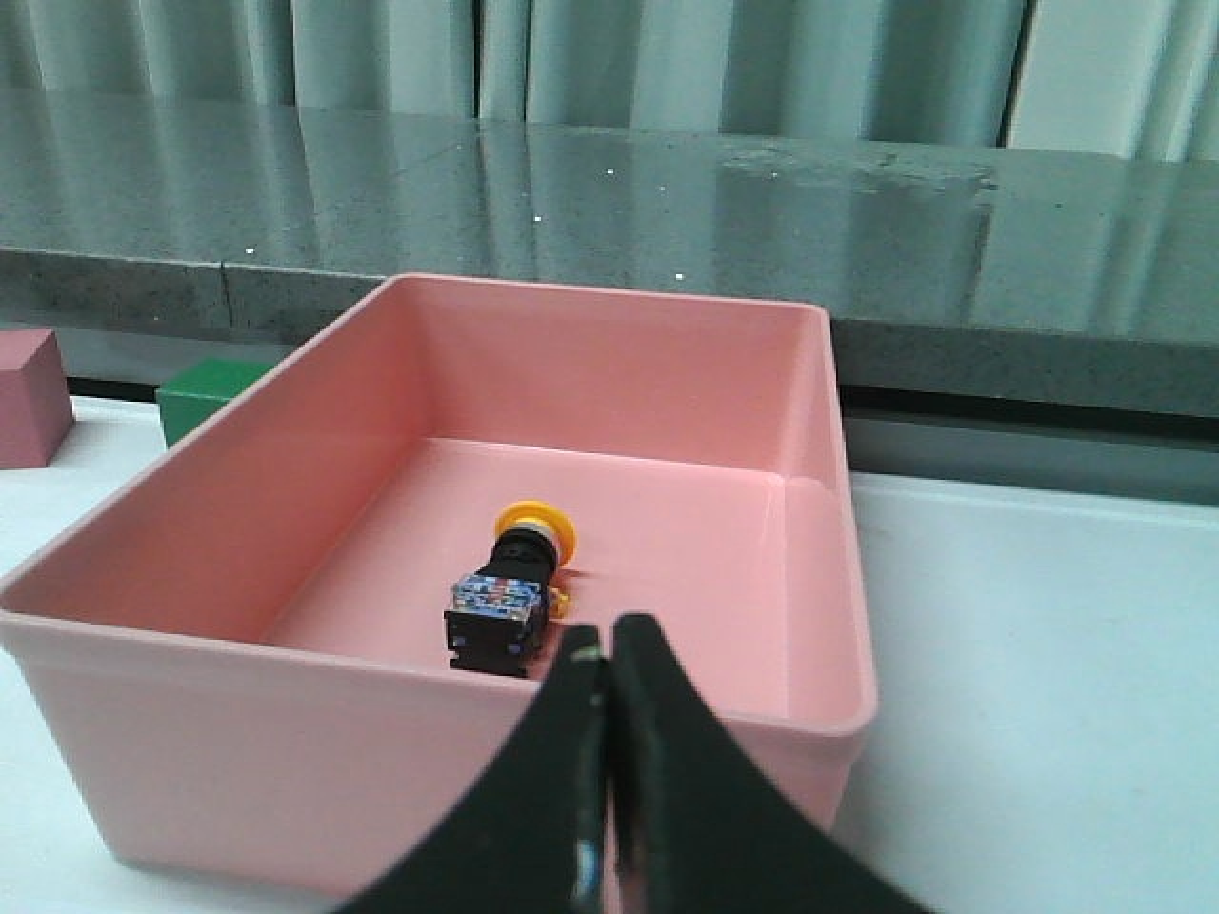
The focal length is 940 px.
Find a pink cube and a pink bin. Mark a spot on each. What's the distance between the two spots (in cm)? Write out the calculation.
Pink cube: pixel (35, 408), depth ~ 51.4 cm
Pink bin: pixel (339, 734), depth ~ 25.0 cm
Gap in the image plane ~ 25.7 cm
Depth gap = 51.4 - 25.0 = 26.4 cm
Straight-line distance = sqrt(gap in the image plane**2 + depth gap**2) = sqrt(25.7**2 + 26.4**2) = 36.8 cm
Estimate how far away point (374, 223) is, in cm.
64.9
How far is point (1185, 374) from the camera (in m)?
0.49
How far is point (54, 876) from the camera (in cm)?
29.2
